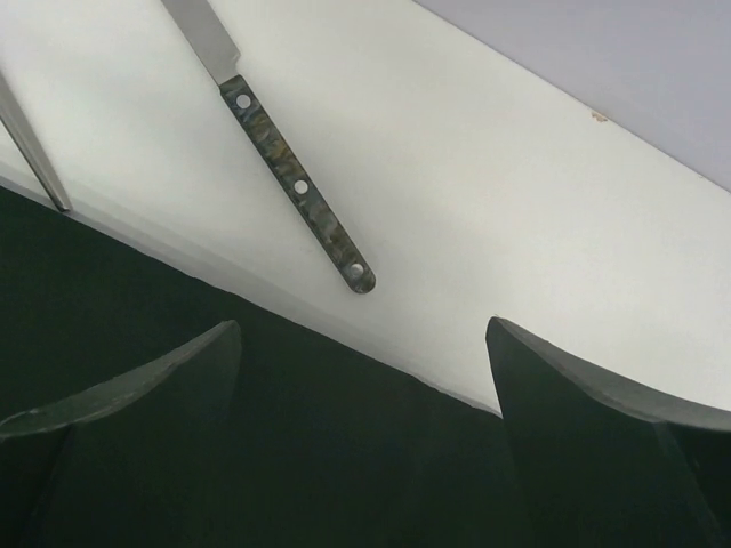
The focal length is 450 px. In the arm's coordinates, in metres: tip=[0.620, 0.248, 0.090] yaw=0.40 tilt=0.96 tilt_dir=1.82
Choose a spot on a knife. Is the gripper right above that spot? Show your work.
Knife: pixel (315, 216)
Where the gripper would land: (337, 325)
Offset right in the image ~ -0.011 m
Offset up in the image ~ 0.051 m
Image right, in the arm's axes = (cos(yaw), sin(yaw)) = (cos(0.40), sin(0.40)) = (0.921, 0.389)
Image up, in the arm's axes = (-sin(yaw), cos(yaw)) = (-0.389, 0.921)
Move = offset right * image right + offset up * image up = -0.011 * (0.921, 0.389) + 0.051 * (-0.389, 0.921) = (-0.030, 0.043) m
Goal = tip + move = (0.620, 0.248) + (-0.030, 0.043) = (0.590, 0.291) m
Length of the move = sqrt((-0.030)**2 + 0.043**2) = 0.052 m
Lined up (within 0.02 m)? 0.052 >= 0.02, so no
